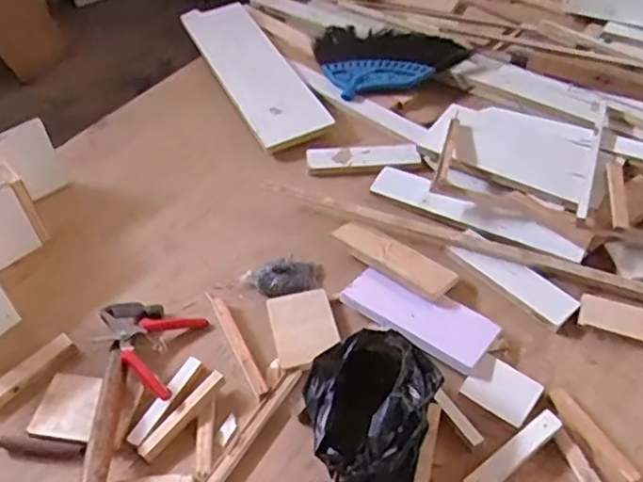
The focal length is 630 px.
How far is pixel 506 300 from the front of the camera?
92.6 centimetres

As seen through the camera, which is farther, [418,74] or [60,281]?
[418,74]

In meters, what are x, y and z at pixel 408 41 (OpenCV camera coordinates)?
(0.188, -0.432, 1.362)

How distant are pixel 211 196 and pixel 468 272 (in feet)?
1.52

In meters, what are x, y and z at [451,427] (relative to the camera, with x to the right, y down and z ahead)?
(0.165, 0.237, 0.795)

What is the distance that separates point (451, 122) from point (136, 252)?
59.4cm

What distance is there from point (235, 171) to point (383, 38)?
0.48m

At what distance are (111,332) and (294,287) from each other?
0.28m

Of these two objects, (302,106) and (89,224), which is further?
(302,106)

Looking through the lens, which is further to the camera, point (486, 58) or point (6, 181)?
point (486, 58)

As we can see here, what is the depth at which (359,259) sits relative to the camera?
96.0 cm

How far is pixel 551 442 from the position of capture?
2.562 feet

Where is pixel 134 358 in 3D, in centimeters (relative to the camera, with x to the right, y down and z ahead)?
(-25.4, 15.9, 85.0)

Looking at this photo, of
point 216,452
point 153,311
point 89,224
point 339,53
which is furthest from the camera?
point 339,53

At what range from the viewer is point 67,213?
1.09 m

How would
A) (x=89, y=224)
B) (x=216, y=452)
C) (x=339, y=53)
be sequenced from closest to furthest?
1. (x=216, y=452)
2. (x=89, y=224)
3. (x=339, y=53)

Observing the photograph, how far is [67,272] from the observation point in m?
1.00

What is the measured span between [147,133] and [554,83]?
0.80 meters

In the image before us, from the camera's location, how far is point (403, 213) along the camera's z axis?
103.8cm

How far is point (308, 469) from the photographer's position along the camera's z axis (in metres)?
0.79

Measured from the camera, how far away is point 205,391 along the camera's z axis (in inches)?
33.12

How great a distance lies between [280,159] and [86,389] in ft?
1.75

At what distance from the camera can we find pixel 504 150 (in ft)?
3.60
